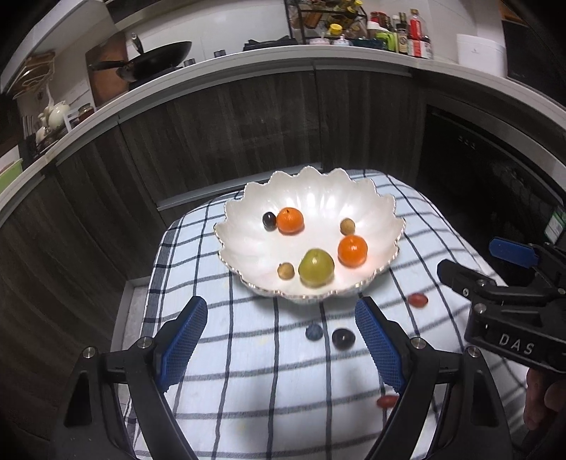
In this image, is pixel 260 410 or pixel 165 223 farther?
pixel 165 223

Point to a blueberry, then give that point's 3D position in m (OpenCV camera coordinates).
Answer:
(313, 332), at (0.040, 0.109, 0.244)

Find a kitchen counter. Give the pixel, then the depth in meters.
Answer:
[248, 67], 0.435 meters

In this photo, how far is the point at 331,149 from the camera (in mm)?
652

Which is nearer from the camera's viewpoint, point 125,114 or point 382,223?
point 382,223

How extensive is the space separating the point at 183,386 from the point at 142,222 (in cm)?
67.5

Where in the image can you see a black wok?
(159, 58)

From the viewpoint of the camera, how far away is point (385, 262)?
24.7cm

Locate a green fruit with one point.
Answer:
(316, 267)

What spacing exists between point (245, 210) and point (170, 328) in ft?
1.048

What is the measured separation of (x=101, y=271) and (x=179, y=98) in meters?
0.756

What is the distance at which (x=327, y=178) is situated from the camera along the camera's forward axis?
1.328ft

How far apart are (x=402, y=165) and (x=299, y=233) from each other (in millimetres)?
636

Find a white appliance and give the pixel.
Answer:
(481, 53)

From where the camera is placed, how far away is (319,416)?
6.84 inches

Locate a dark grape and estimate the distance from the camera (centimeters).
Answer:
(269,220), 37.6 centimeters

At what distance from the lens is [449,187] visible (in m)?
0.560

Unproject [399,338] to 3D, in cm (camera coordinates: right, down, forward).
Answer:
(4.9, 4.0, 7.4)

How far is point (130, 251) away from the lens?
0.770 meters

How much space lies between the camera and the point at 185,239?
0.412 m

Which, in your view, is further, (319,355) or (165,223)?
(165,223)

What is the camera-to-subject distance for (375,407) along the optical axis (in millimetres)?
168

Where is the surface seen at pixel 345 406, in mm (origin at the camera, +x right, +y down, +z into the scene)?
(70, 178, 177)
